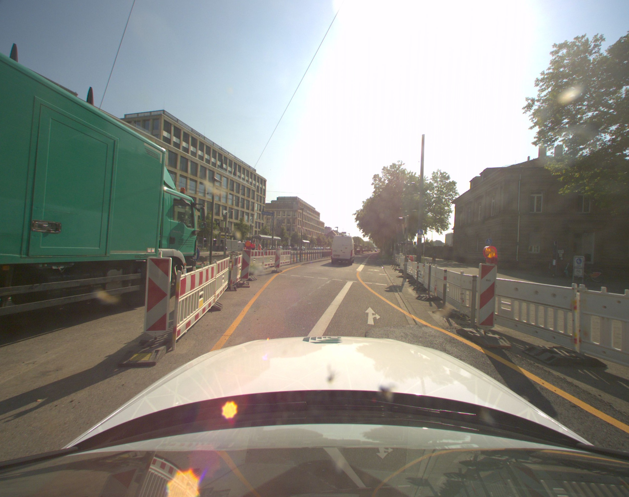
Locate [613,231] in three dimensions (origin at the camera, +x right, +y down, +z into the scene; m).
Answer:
(26.30, -1.36, 21.03)

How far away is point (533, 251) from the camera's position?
896 inches

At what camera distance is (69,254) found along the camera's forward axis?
365cm

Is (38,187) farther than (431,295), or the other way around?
(431,295)

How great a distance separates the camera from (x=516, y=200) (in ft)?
75.2

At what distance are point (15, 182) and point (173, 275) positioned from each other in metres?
2.16

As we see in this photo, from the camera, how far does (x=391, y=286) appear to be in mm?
10047

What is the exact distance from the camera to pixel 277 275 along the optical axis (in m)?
11.4

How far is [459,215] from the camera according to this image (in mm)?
36654

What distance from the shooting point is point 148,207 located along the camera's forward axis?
16.6 ft

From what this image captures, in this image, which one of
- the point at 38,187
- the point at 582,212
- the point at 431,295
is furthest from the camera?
the point at 582,212

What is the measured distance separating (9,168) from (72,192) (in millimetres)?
722

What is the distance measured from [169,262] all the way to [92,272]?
2.03 m

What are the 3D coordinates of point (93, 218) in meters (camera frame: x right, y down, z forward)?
(-3.80, -0.48, 3.96)

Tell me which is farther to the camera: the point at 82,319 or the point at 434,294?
the point at 434,294

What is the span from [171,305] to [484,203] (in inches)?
1319

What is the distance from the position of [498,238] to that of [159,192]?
95.0ft

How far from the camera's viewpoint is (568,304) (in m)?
3.63

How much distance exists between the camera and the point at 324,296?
23.9ft

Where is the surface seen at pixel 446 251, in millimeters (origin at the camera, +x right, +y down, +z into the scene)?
(23234, 771, 42886)

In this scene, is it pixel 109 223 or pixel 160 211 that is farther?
pixel 160 211

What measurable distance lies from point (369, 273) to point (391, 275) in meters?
1.42

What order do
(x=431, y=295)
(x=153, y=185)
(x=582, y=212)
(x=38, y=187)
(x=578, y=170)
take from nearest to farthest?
(x=38, y=187) < (x=153, y=185) < (x=431, y=295) < (x=578, y=170) < (x=582, y=212)
